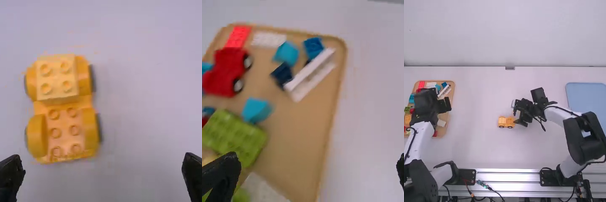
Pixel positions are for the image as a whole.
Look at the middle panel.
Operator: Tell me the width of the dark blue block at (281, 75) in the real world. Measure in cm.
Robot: Close to 3.3 cm.
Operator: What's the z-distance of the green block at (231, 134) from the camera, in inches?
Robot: About 9.4 in from the camera.
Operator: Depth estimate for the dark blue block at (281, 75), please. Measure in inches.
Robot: Depth: 10.3 in.
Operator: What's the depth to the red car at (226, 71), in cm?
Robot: The camera is 27.9 cm from the red car at (226, 71).
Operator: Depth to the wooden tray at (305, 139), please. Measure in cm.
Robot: Roughly 25.3 cm.
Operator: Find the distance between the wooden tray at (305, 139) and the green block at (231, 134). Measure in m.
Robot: Looks like 0.109 m.
